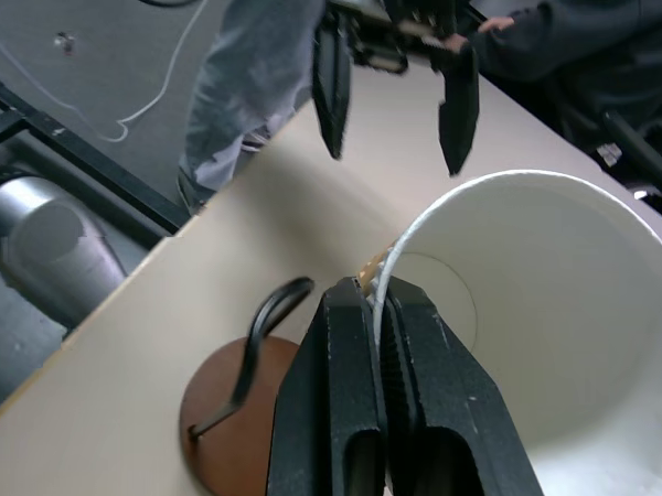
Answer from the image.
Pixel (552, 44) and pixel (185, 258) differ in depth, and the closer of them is pixel (185, 258).
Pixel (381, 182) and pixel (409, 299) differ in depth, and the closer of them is pixel (409, 299).
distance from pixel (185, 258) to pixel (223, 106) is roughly 693 millimeters
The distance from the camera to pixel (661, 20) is 868 millimeters.
